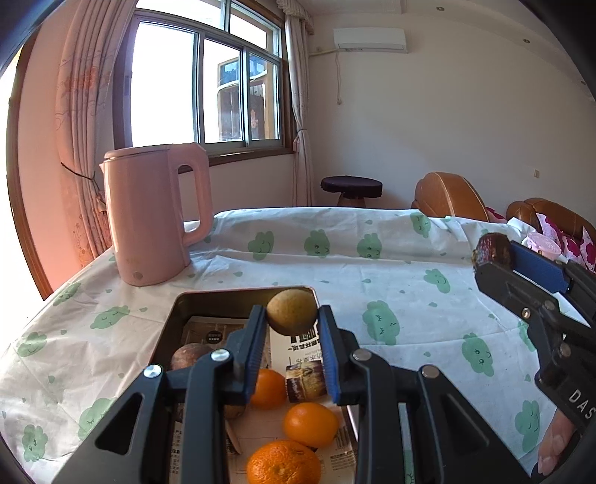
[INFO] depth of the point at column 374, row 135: 6.8 ft
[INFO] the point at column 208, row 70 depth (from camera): 3.6 ft
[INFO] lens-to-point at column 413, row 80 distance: 5.3 ft
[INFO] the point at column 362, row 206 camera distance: 6.8 ft
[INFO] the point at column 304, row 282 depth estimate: 1.0 ft
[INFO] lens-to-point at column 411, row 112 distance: 5.9 ft
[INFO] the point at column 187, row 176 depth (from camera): 3.8 ft
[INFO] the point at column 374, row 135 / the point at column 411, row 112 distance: 1.7 ft
